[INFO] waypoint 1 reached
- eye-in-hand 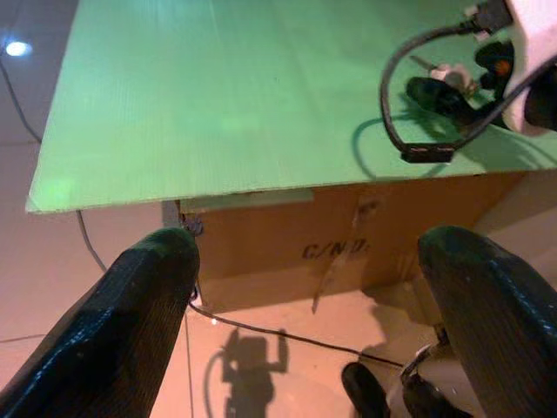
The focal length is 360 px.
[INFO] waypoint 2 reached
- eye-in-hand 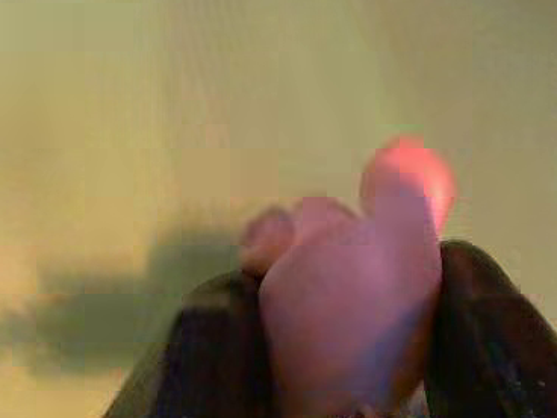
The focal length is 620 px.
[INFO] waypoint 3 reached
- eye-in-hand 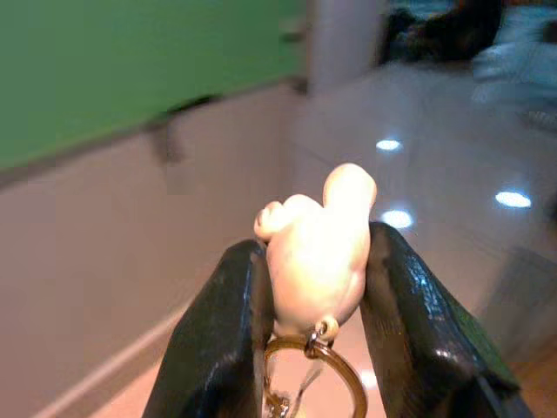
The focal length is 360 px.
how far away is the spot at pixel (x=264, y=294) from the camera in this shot 7.7 cm
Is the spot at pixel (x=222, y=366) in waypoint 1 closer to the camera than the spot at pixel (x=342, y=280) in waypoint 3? no
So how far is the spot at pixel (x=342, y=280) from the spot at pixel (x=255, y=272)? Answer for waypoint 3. 2.1 cm
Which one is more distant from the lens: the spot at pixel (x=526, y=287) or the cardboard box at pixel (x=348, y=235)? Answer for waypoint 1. the cardboard box at pixel (x=348, y=235)
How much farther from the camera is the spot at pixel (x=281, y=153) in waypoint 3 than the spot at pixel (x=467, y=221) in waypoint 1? 18.7 cm
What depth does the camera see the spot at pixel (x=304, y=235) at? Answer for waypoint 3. 8.6 cm
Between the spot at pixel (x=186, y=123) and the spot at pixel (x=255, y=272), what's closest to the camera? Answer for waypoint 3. the spot at pixel (x=255, y=272)
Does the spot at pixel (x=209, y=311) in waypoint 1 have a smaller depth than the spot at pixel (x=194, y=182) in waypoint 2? no
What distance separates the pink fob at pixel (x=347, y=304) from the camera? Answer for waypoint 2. 8.0 cm
